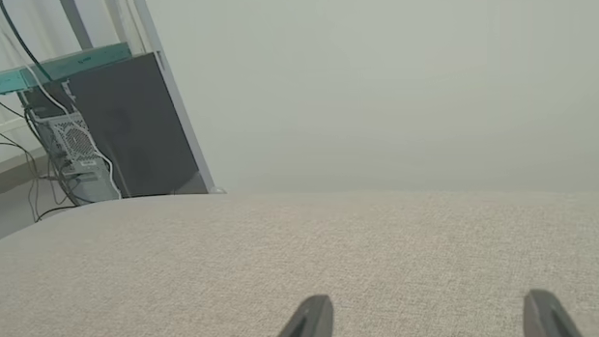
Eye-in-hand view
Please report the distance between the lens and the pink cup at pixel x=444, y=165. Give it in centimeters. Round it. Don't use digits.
no pink cup in this image

